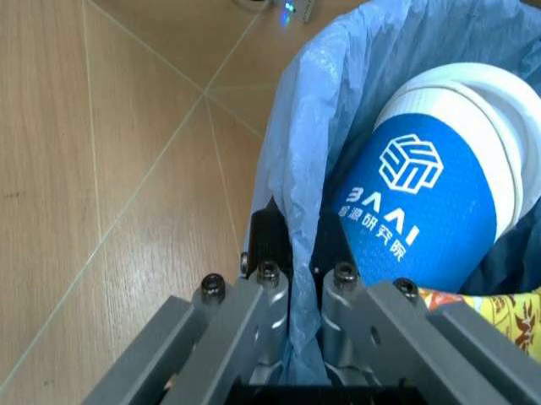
Which of these two is further from the camera: the spot at (414, 27), the spot at (159, 269)?
(A) the spot at (414, 27) (B) the spot at (159, 269)
B
Say whether the spot at (138, 292) sits closer to the lens than the spot at (380, 353) does.
(A) Yes (B) No
B
Does the spot at (126, 285) sit beyond the 700 mm mark from the camera?
(A) Yes (B) No
B
how far is the spot at (297, 175) from the spot at (126, 285) in real life
(A) 621 mm (B) 263 mm (C) 404 mm
B
distance camera the spot at (297, 175)
(A) 249 mm (B) 156 mm (C) 97 mm (D) 398 mm
C
At what distance from the camera does the spot at (238, 140) appear?
(A) 914 mm (B) 381 mm (C) 590 mm
B
Report the point-to-point distance between the spot at (159, 269) and the spot at (414, 27).
(A) 620 mm (B) 131 mm (C) 60 mm (D) 285 mm
D
Can you measure the spot at (138, 292) to the spot at (380, 353)?
(A) 279 mm (B) 154 mm
A
